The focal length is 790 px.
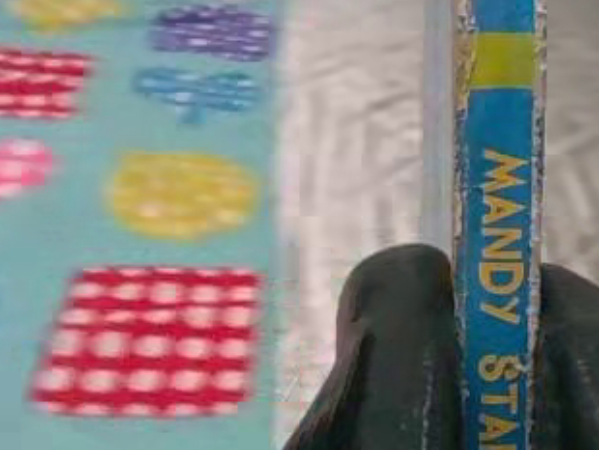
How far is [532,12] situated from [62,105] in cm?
76.9

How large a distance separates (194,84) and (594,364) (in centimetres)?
80.8

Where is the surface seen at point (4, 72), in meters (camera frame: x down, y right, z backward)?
(-0.148, -0.282, -0.833)

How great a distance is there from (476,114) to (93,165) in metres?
0.679

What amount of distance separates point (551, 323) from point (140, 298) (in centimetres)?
54.1

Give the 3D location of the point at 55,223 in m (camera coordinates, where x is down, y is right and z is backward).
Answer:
(0.000, -0.188, -0.659)

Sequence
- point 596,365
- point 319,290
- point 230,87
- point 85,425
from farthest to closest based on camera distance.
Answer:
point 230,87
point 319,290
point 85,425
point 596,365

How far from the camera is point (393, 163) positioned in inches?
30.19

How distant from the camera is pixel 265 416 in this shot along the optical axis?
516 mm

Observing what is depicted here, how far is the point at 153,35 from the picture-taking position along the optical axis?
3.030 ft

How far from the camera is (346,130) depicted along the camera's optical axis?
809 mm

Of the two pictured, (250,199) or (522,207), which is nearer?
(522,207)

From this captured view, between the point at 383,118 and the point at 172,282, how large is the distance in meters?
0.328

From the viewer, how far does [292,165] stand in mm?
749

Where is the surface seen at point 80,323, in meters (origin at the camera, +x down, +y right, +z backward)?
(0.069, -0.148, -0.573)

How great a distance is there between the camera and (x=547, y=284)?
0.079 m

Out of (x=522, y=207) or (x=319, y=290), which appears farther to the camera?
(x=319, y=290)

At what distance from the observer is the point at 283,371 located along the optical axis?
54.8 cm

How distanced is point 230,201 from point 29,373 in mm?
226

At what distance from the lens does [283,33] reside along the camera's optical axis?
3.190ft

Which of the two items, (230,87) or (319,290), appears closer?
(319,290)

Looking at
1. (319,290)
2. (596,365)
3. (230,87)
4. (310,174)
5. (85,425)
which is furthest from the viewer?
(230,87)

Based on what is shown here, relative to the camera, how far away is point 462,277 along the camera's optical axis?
7.3 centimetres
